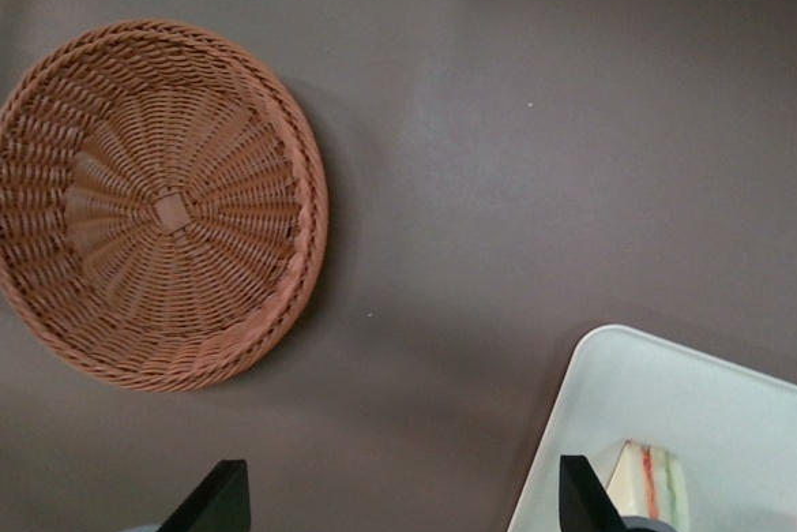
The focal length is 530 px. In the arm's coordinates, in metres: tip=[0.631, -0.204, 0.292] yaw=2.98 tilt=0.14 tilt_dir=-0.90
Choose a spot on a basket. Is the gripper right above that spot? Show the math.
Basket: pixel (161, 205)
Going straight down, the gripper lands at: (458, 307)
Offset right in the picture ~ -0.261 m
Offset up in the picture ~ 0.091 m
Picture right, in the arm's axes = (cos(yaw), sin(yaw)) = (cos(2.98), sin(2.98)) = (-0.987, 0.161)
Picture up, in the arm's axes = (-sin(yaw), cos(yaw)) = (-0.161, -0.987)
Move = offset right * picture right + offset up * picture up = -0.261 * (-0.987, 0.161) + 0.091 * (-0.161, -0.987) = (0.243, -0.132) m
Target = tip + move = (0.631, -0.204) + (0.243, -0.132) = (0.874, -0.336) m
Distance to move = sqrt(0.243**2 + (-0.132)**2) = 0.277 m
Lined up (within 0.02 m)? 0.277 >= 0.02, so no
